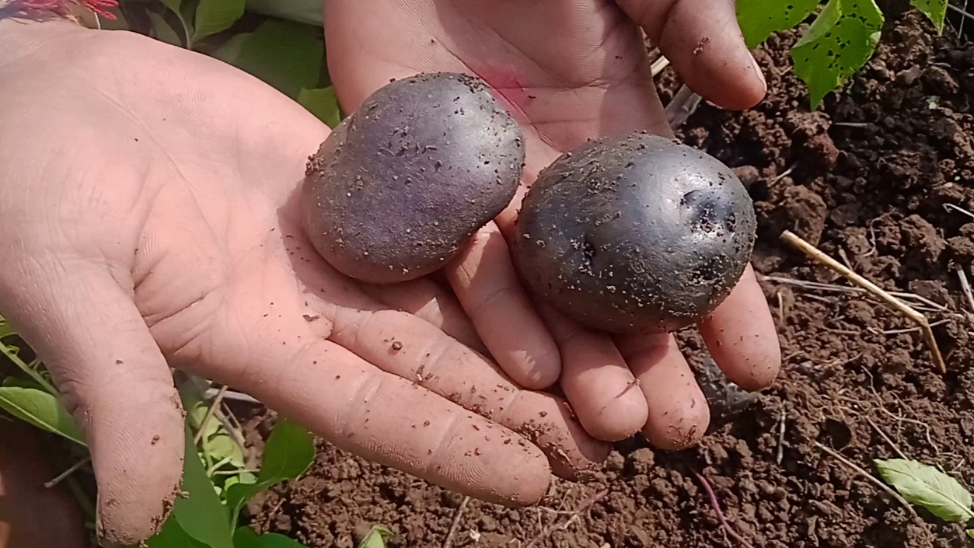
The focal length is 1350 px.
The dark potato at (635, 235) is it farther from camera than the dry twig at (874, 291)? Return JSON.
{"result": false}
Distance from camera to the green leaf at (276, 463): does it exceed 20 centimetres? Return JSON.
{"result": true}
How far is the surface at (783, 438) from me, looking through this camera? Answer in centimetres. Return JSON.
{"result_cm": 43}
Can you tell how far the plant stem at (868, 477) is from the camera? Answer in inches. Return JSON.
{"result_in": 17}
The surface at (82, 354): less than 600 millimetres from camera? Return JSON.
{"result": true}
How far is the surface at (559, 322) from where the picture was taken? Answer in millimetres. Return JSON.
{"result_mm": 373}
